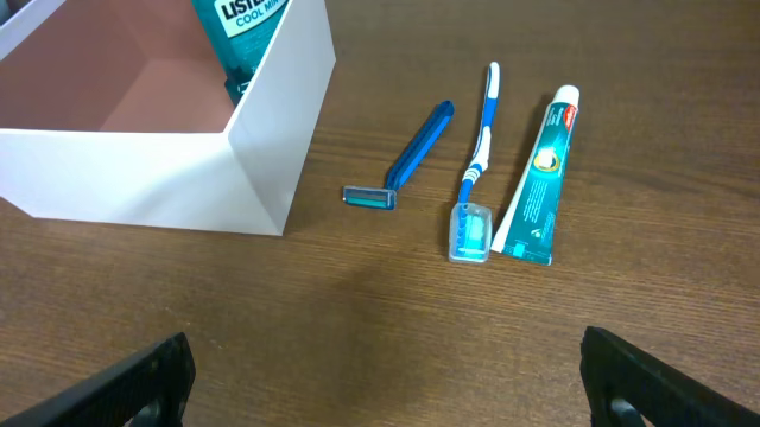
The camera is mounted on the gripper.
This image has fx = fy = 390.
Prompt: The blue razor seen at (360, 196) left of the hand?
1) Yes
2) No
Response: 1

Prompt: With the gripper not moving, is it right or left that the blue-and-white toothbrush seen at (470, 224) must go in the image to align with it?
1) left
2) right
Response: 1

